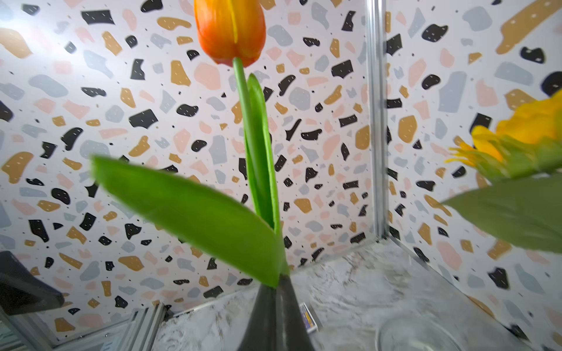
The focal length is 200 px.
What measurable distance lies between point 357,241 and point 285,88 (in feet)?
1.72

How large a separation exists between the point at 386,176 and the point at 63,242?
0.88m

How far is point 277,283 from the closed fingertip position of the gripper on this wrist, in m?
0.01

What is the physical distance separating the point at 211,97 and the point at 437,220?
60.9 cm

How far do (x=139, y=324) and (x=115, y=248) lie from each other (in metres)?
0.21

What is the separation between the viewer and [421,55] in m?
0.41

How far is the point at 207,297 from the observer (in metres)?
0.62

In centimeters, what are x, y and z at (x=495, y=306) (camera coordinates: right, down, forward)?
(43.8, 24.7, 39.5)

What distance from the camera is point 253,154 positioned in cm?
9.0

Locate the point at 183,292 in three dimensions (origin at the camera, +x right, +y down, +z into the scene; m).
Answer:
(-0.283, 0.333, 0.594)

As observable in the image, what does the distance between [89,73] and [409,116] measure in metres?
0.72

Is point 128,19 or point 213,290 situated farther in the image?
point 213,290

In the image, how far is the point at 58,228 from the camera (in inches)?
18.77

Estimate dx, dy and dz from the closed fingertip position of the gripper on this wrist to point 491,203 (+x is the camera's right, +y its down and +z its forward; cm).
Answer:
(15.0, -3.2, 4.3)

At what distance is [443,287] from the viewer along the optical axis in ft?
1.50

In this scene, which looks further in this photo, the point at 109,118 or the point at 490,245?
the point at 109,118

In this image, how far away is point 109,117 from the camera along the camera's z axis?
17.47 inches

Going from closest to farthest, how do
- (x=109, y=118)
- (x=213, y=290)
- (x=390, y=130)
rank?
(x=109, y=118) < (x=390, y=130) < (x=213, y=290)

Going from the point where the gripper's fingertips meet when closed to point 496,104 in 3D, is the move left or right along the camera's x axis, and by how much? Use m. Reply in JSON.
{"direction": "right", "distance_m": 0.354}

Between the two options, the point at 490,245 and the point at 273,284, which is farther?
the point at 490,245

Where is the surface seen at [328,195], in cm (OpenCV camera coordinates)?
(16.1, 6.1, 60.9)

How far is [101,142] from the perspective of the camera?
1.486 ft

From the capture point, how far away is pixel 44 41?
389 mm

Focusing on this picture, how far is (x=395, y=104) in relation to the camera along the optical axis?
50.2 centimetres

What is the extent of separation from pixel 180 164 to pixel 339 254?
557mm

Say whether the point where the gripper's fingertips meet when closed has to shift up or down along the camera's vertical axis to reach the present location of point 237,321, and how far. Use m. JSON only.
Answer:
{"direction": "down", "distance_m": 0.291}

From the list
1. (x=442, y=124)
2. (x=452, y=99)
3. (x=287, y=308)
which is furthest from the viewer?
(x=442, y=124)
